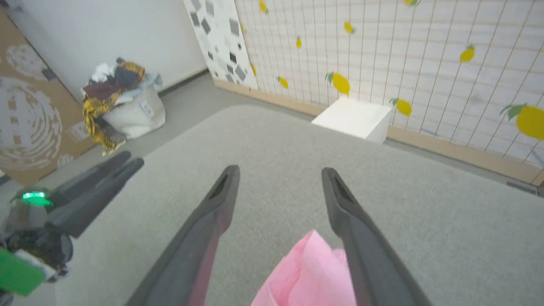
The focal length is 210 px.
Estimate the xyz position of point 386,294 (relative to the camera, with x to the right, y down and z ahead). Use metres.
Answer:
(0.030, 0.037, 0.053)

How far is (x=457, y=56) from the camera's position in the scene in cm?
56.3

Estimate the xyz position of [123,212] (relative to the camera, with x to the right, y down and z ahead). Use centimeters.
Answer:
(-26.4, 10.7, 36.8)

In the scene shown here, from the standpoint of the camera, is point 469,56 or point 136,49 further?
point 136,49

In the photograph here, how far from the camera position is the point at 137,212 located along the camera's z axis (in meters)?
0.357

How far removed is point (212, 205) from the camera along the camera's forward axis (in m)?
0.083

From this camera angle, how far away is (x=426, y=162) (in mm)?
315

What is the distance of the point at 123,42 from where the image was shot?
1499mm

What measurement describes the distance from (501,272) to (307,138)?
30.3 cm

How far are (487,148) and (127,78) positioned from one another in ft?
5.442

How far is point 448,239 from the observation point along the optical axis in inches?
8.69

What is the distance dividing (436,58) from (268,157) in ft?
2.003

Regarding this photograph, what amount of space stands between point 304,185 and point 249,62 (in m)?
1.081

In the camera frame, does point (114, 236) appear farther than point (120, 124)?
No

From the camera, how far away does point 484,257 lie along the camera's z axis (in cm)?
20.0

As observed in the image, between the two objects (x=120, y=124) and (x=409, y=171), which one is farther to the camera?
(x=120, y=124)

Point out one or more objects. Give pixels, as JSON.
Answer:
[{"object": "pink cloth", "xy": [310, 272]}]

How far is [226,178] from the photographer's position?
0.328 ft
